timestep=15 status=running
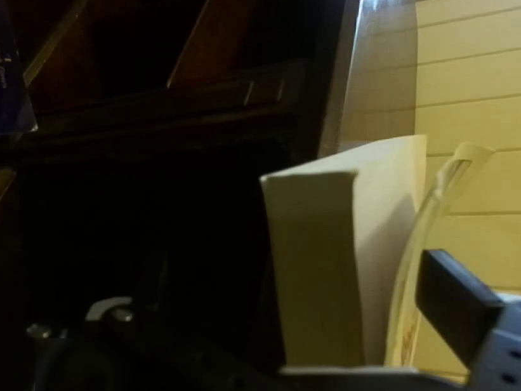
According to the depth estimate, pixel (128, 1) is 0.472m from the camera.
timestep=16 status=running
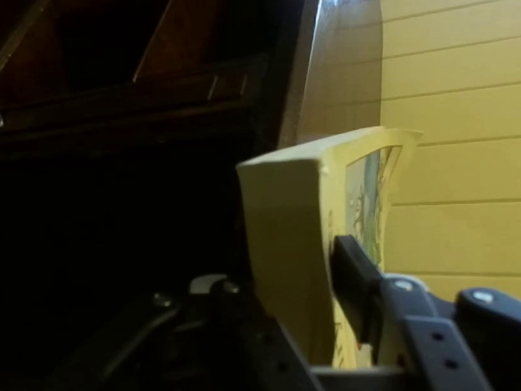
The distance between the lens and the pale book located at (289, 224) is 0.137m.
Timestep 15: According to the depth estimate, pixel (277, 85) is 0.264m from the camera.
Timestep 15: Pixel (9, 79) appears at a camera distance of 0.308m.
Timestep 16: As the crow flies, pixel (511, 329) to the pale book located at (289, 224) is 0.059m.
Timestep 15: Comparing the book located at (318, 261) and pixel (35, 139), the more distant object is pixel (35, 139).
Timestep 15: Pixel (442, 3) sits 0.738m from the camera.
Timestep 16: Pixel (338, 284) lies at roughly 0.157m from the camera.
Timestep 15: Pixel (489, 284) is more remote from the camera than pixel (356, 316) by 0.330m.
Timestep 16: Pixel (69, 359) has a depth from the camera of 0.092m.
